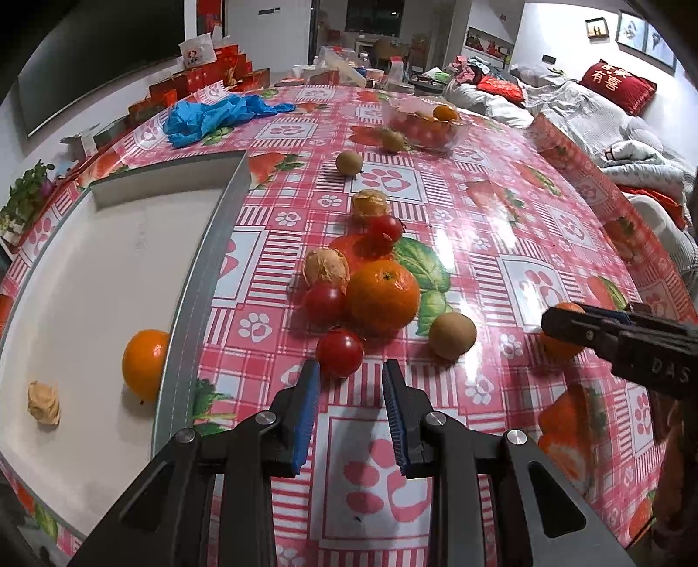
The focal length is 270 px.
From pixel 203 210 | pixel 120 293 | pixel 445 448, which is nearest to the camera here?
pixel 445 448

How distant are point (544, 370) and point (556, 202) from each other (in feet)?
0.945

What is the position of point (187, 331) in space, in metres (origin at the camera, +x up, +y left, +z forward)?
(-0.016, 0.080, 0.114)

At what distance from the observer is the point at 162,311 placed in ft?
0.455

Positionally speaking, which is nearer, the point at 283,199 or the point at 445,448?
the point at 445,448

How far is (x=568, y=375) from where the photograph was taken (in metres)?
0.139

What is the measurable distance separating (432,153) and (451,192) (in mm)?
96

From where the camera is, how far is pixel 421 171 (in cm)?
26.3

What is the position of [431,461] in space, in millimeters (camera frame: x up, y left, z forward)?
(-46, -22, 63)

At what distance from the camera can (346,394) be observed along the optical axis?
0.420 feet

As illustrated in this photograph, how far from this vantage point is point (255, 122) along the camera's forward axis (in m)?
0.329

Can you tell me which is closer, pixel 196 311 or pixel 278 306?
pixel 196 311

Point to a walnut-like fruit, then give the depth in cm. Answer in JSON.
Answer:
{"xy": [326, 267], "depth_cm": 14.5}

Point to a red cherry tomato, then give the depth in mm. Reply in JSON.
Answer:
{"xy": [339, 352], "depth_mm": 121}

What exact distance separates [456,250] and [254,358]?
0.528 feet

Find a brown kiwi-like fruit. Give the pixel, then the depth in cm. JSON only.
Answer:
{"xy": [452, 336], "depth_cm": 12.9}

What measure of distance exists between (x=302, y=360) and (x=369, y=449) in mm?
57

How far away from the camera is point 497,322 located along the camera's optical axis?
6.29 inches

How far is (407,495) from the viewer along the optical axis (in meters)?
0.100

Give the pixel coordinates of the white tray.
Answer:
(109, 262)

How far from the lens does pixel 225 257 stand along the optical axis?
171 millimetres
